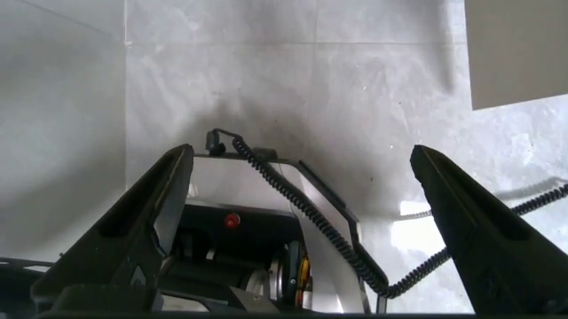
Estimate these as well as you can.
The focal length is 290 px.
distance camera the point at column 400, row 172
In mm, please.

666

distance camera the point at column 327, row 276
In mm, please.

498

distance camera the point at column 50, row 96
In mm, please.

635

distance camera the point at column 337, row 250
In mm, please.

480

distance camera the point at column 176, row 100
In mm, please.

801

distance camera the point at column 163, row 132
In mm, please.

824

